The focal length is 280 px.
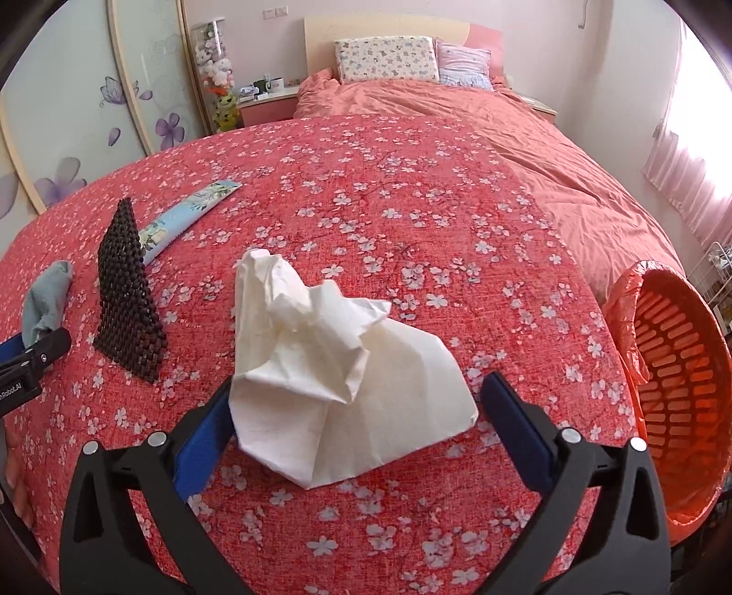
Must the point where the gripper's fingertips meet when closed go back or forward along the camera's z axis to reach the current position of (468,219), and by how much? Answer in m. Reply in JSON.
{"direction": "forward", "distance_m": 0.043}

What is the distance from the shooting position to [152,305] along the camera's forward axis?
4.75 inches

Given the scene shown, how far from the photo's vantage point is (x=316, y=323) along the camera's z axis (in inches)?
3.42

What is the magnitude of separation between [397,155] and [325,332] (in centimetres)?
19.9

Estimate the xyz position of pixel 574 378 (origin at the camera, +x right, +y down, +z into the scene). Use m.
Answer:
(0.104, 0.040, 0.108)

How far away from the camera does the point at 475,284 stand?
14.1 centimetres

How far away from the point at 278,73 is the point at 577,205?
6.398ft

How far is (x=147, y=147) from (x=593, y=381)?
177.0 centimetres

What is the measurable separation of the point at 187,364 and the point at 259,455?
65 mm

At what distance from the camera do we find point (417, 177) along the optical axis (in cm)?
20.3

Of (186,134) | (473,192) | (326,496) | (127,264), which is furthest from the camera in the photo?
(186,134)

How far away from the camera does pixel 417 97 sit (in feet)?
3.840

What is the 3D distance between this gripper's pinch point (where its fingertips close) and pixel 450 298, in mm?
56

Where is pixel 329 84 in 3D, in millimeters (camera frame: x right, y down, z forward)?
(-202, -1201, 1236)

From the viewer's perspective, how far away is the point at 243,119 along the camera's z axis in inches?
55.39

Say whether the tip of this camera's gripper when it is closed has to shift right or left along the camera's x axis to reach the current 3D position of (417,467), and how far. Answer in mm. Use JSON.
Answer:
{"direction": "right", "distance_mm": 18}

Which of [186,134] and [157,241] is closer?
[157,241]

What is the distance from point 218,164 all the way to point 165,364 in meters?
0.214

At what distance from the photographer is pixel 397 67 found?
1301mm

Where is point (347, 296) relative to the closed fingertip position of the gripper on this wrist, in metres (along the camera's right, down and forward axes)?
(-0.010, -0.038, 0.007)

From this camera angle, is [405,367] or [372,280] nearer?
[405,367]

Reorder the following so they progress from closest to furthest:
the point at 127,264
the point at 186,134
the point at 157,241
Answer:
the point at 127,264, the point at 157,241, the point at 186,134

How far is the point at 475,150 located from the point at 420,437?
10.51 inches

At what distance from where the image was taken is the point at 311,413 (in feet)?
0.277

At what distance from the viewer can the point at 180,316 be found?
129 mm

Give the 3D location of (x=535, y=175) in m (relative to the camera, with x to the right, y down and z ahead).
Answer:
(0.539, -0.392, 0.712)

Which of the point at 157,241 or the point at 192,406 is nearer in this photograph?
the point at 192,406
